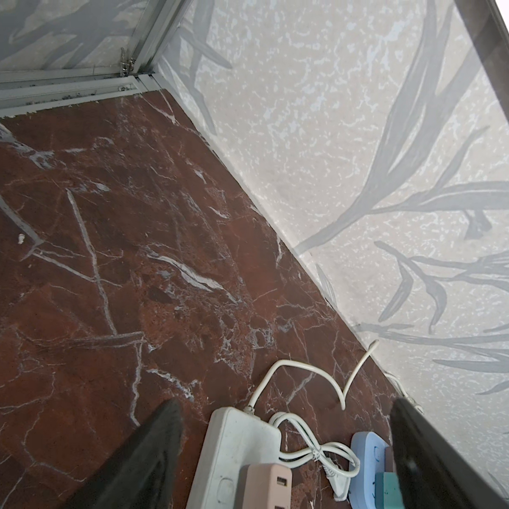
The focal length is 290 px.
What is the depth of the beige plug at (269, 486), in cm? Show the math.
Real span ≈ 4.1 cm
Edges: (244, 486), (291, 486)
Span in the image = 291 - 244 = 47 px
Distance from the camera = focal length × real span / span in the image = 290 × 4.1 / 47 = 25.3 cm
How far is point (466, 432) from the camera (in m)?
0.654
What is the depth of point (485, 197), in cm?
40.9
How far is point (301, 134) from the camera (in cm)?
44.8
